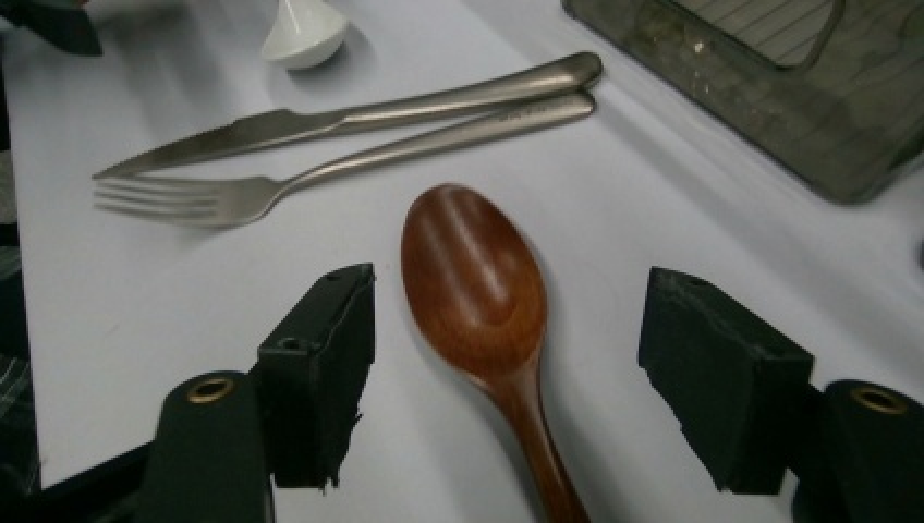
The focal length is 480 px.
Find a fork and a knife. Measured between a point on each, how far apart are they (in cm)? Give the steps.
Fork: at (175, 201), depth ≈ 19.7 cm
Knife: at (266, 129), depth ≈ 21.0 cm
Difference in the image plane ≈ 4.7 cm
Depth difference = 21.0 - 19.7 = 1.3 cm
Total distance = √(difference in the image plane² + depth difference²) = √(4.7² + 1.3²) = 4.9 cm
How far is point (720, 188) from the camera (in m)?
0.160
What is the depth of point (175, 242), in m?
0.193
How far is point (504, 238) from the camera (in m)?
0.156
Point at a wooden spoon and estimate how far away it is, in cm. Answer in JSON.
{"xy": [469, 269], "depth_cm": 15.1}
